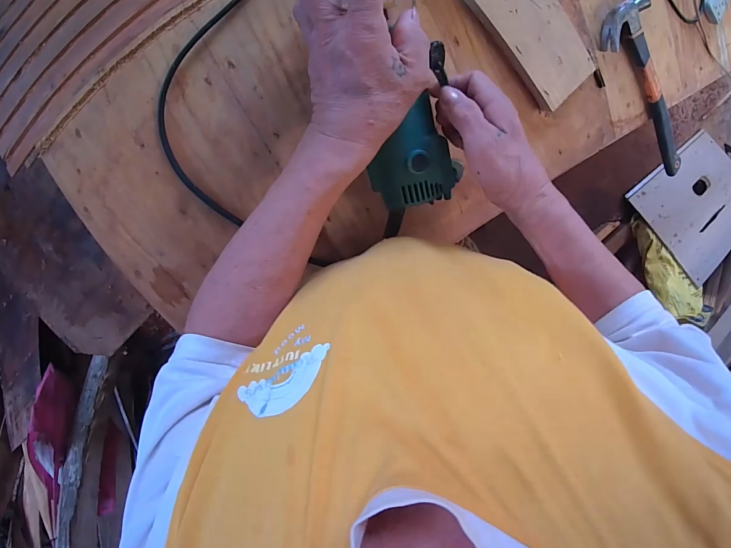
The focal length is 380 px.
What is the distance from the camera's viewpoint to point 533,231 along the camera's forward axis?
1.007 feet

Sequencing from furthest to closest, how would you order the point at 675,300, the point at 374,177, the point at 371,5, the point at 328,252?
the point at 675,300
the point at 328,252
the point at 374,177
the point at 371,5

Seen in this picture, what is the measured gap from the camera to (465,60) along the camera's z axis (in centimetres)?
36.0

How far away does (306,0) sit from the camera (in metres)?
0.225

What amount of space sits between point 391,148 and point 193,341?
0.777ft

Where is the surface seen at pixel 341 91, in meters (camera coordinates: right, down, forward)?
(-0.022, -0.131, 0.252)

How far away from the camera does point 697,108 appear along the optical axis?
1348 mm

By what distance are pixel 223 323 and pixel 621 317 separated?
33.8 cm

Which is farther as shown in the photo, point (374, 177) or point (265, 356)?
point (374, 177)

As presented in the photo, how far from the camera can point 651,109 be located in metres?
0.430

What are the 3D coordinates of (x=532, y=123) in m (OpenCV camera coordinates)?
(0.198, -0.189, 0.411)

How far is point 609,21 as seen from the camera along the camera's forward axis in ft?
1.137

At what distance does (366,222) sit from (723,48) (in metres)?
0.820

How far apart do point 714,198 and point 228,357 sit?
2.181 m

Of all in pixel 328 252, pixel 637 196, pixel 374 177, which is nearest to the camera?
pixel 374 177

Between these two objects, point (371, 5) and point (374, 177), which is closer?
point (371, 5)

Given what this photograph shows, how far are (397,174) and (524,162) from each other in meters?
0.114

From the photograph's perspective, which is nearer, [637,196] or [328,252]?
[328,252]

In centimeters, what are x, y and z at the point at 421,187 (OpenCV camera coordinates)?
(5.0, -8.0, 34.2)

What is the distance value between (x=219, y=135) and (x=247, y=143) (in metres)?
0.030

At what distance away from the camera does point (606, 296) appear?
0.927ft

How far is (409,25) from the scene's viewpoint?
0.246m

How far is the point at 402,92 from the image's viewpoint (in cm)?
25.3
